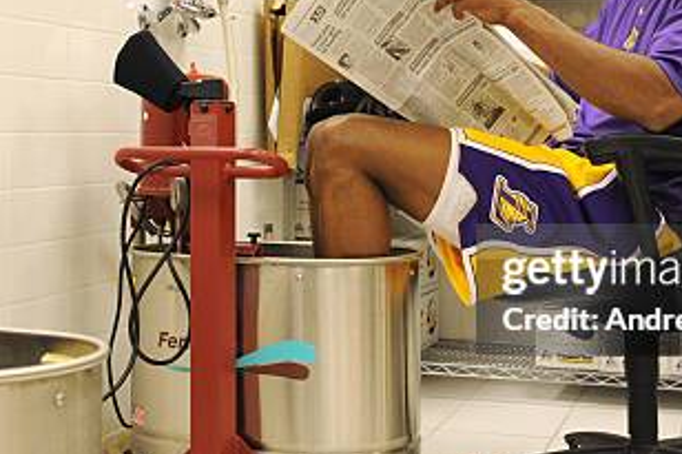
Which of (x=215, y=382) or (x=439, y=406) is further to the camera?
(x=439, y=406)

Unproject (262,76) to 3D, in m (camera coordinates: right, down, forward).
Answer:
(-0.22, -0.43, 3.42)

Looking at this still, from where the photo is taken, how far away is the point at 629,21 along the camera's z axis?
246 centimetres

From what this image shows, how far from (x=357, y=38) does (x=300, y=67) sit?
3.83 feet

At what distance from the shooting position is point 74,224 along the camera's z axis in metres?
2.60

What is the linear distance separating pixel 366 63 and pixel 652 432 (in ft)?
2.97

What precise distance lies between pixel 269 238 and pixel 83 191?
36.7 inches

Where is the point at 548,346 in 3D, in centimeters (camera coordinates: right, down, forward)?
(59, 34, 344)

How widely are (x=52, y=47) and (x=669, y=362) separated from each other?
186 centimetres

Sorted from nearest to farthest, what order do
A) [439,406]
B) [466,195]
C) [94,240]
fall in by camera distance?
[466,195], [94,240], [439,406]

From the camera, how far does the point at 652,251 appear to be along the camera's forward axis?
2.09m

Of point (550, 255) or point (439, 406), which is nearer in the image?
point (550, 255)

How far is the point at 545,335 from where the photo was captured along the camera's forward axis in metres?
3.46

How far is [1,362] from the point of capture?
1.42 meters

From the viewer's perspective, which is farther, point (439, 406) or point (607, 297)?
point (439, 406)

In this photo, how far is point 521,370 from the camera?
346cm

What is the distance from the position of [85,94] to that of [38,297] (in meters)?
0.45

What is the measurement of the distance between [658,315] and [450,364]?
4.45 feet

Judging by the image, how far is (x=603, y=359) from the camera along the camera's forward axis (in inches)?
131

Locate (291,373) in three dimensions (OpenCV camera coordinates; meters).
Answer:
(-0.09, 0.26, 2.19)

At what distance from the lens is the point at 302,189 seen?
3.71 metres

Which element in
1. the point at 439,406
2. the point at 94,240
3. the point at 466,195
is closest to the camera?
the point at 466,195

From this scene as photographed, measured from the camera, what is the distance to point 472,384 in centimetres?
373
